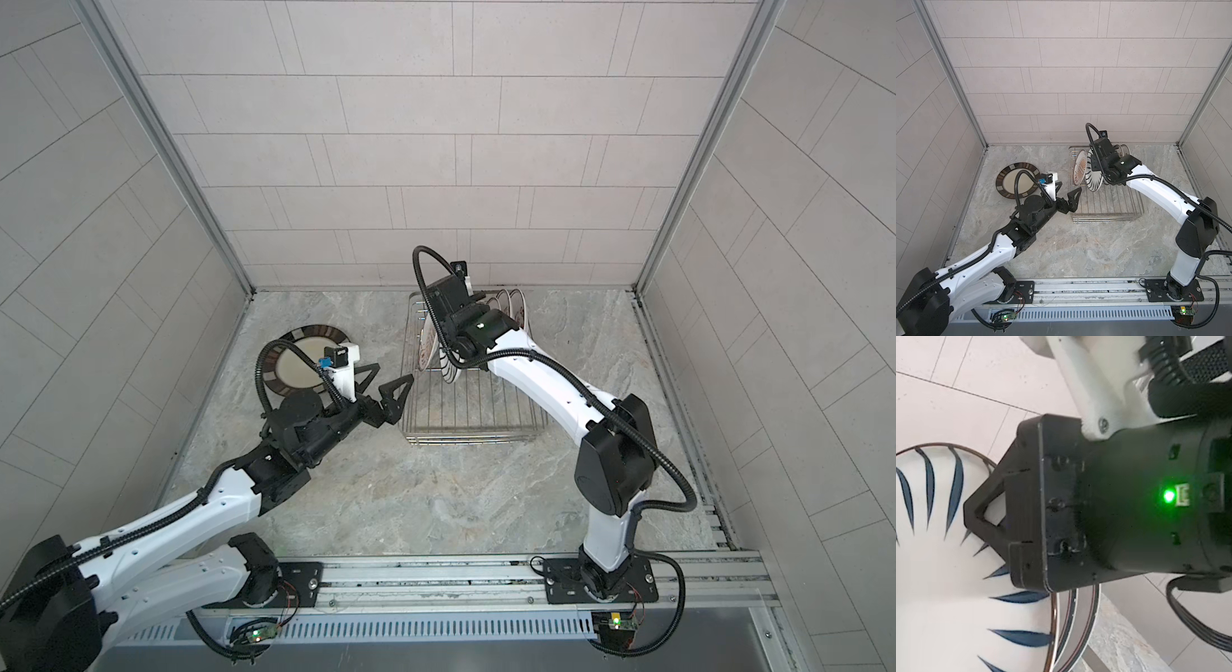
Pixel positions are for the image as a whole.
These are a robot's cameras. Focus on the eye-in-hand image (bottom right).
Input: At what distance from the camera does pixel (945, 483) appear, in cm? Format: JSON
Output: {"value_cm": 28.3}
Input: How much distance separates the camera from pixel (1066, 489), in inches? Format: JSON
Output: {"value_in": 7.3}
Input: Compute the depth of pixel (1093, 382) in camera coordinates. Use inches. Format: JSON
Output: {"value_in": 8.0}
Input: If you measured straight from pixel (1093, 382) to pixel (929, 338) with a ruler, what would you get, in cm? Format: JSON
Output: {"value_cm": 42.1}
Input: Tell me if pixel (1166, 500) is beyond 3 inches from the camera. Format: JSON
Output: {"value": true}
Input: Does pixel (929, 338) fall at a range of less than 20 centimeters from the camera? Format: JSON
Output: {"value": false}
